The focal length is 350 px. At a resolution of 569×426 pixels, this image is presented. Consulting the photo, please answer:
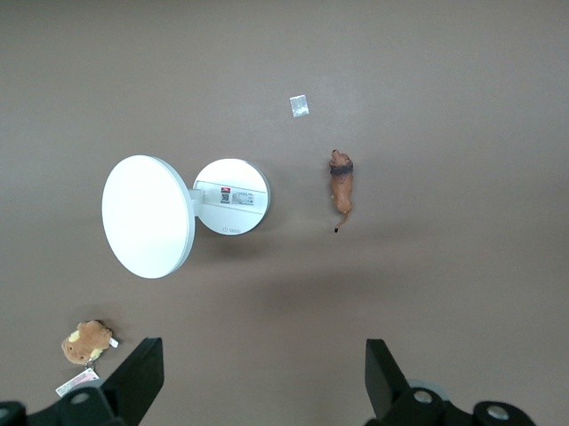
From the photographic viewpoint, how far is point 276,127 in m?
0.538

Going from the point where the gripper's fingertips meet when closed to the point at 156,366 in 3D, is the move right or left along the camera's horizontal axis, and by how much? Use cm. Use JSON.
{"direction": "left", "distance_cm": 4.5}

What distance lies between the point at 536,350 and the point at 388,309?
0.251m

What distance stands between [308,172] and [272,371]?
35.1cm

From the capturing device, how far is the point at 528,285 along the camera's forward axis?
0.548 metres

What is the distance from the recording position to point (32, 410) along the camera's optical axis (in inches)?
25.40

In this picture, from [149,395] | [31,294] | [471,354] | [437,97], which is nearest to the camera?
[149,395]

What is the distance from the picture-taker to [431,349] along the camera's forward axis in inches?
22.65

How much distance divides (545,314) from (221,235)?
54.2 cm

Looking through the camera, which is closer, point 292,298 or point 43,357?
point 292,298

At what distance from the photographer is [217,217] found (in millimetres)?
536

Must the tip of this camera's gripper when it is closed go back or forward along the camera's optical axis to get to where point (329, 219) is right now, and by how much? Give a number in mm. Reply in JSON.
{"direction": "forward", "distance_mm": 390}

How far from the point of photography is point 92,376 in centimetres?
62.1

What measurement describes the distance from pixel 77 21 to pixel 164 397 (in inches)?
25.57

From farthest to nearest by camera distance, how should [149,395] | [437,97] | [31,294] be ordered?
1. [31,294]
2. [437,97]
3. [149,395]

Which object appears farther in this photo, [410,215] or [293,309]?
[293,309]

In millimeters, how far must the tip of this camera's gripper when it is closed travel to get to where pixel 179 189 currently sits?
182

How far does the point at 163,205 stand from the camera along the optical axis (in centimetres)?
31.1

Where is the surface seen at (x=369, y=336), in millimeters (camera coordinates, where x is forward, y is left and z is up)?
(579, -138, -203)

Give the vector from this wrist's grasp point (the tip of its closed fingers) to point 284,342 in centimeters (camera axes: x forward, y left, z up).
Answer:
(42.7, -0.6, -15.4)

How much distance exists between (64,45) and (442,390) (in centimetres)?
83.8

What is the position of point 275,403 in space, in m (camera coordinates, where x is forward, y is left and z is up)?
(0.611, 0.022, -0.333)

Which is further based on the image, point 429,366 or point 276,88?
point 429,366

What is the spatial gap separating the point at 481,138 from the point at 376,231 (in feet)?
0.690

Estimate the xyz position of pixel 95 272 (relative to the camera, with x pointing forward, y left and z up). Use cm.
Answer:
(59.6, 33.4, -9.8)

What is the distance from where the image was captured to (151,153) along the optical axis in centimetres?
55.7

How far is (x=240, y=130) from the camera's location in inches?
21.34
